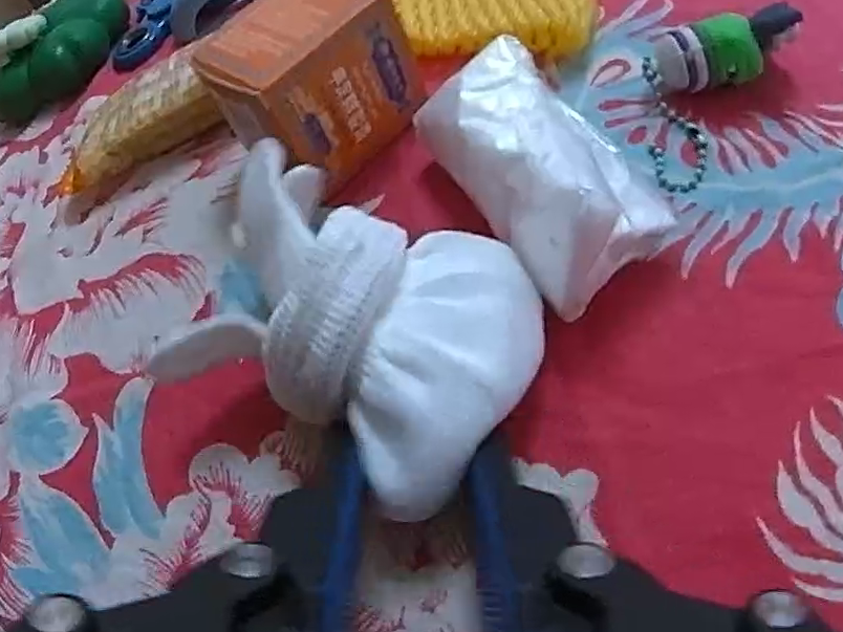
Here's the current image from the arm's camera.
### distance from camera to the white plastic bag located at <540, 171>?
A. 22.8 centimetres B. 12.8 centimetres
B.

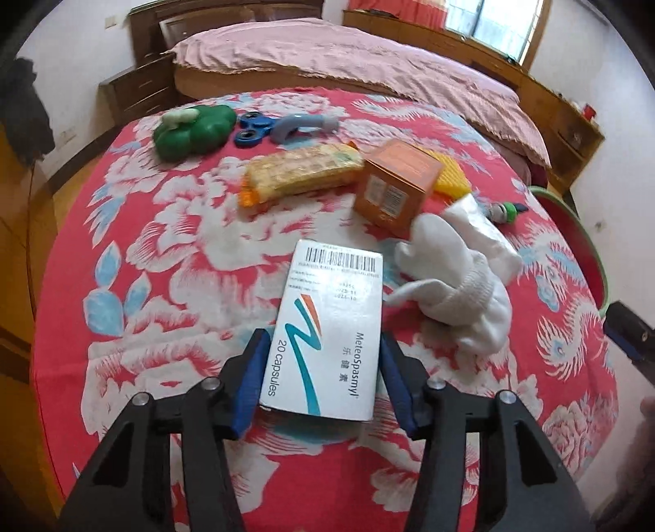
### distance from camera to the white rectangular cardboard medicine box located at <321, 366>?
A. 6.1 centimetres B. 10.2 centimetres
B.

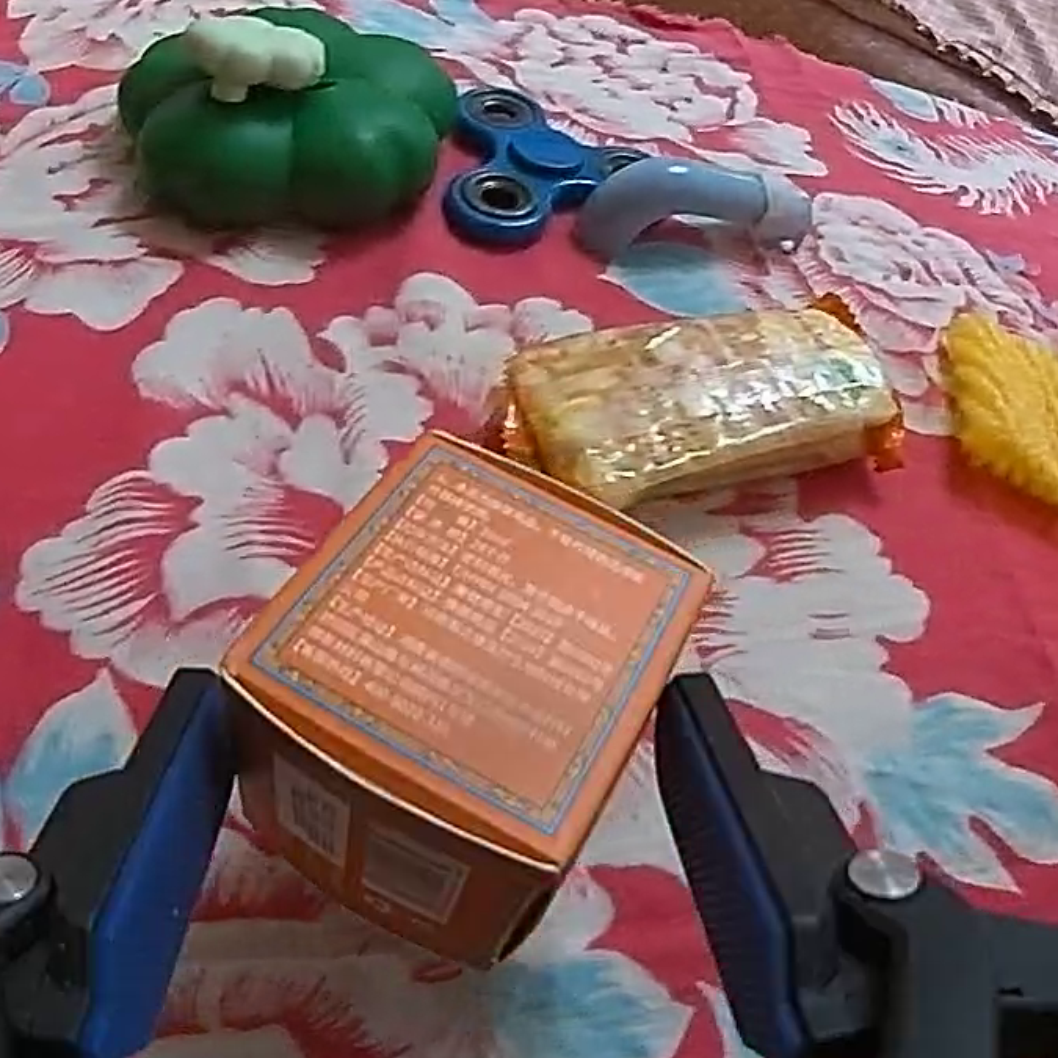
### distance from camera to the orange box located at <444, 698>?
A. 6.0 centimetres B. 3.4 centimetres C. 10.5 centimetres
C.

